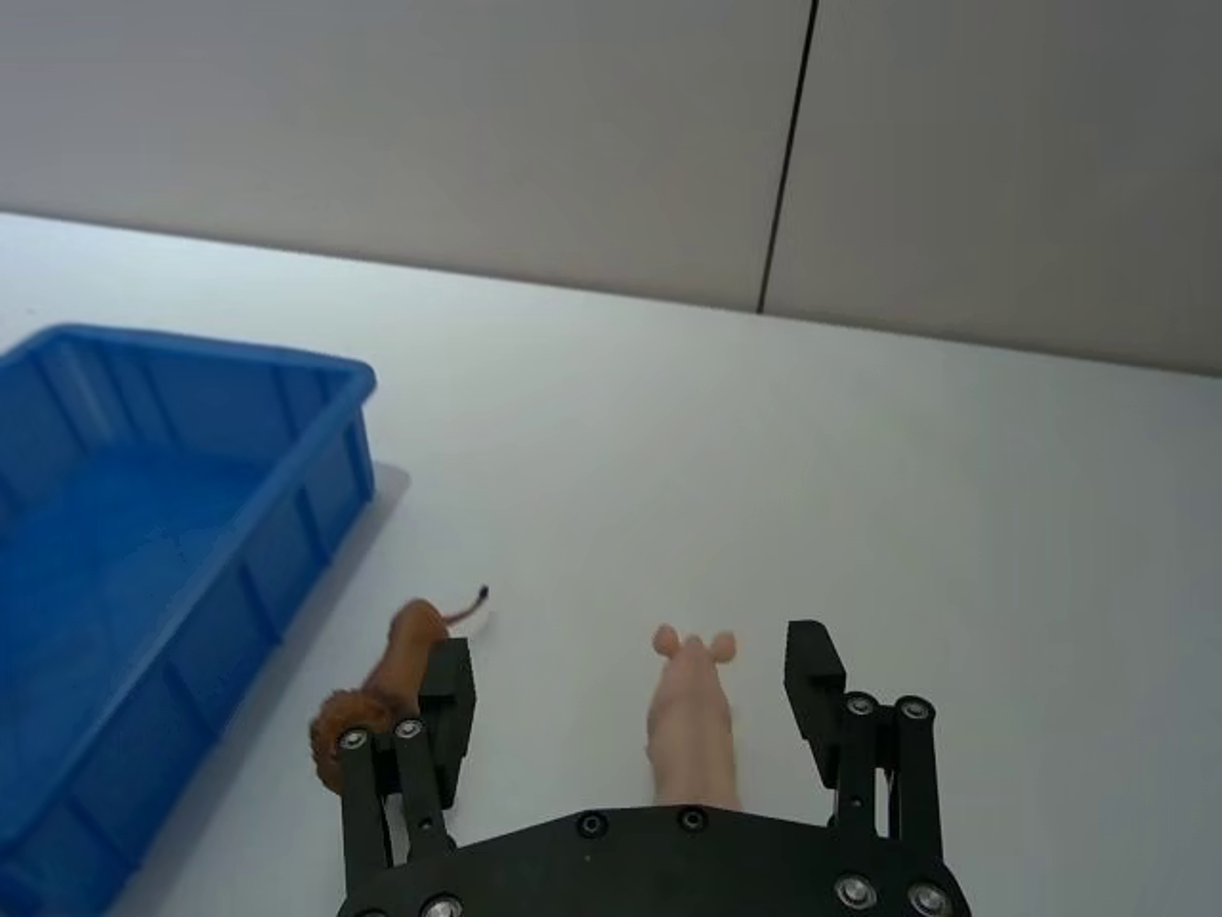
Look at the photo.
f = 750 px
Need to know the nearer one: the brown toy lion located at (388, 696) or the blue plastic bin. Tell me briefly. Should be the brown toy lion.
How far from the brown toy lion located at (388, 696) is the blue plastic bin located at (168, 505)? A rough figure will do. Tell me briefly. 218 mm
